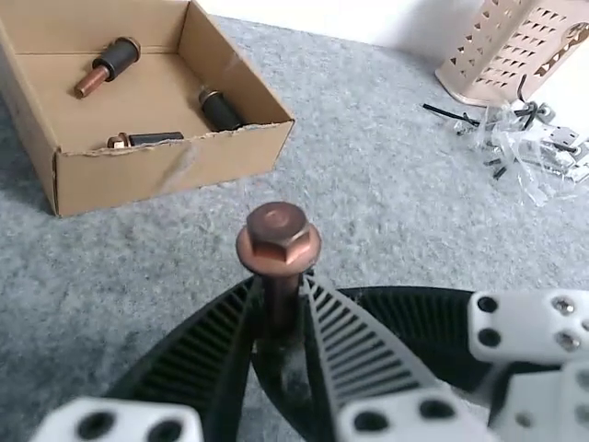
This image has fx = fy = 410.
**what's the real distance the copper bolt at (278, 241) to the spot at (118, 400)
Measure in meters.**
0.044

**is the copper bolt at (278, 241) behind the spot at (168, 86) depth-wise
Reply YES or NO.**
NO

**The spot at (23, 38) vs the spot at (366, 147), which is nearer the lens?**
spot at (23, 38)

